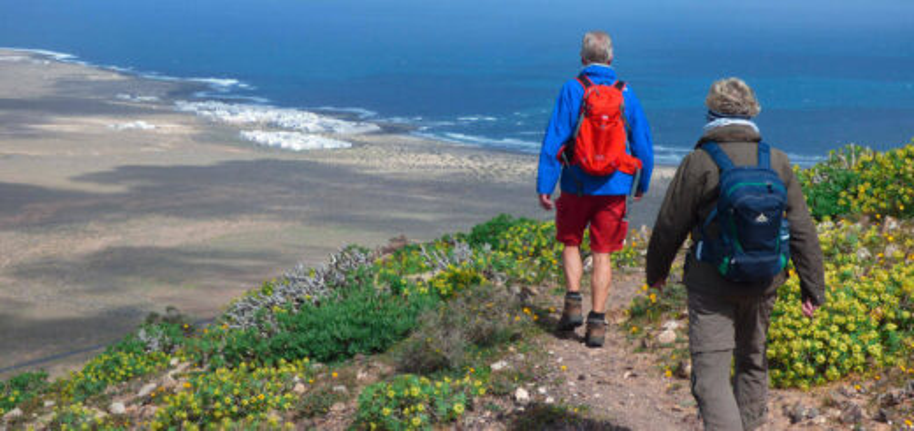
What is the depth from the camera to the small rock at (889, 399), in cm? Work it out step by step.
Opposite edges: (876, 402), (905, 394)
Actual size across the line of sight ~ 16.7 cm
Apparent size = sqrt((905 - 876)**2 + (402 - 394)**2) = 30 px
Focal length ~ 950 px
Distance = focal length * actual size / apparent size = 950 * 16.7 / 30 = 528.8 cm
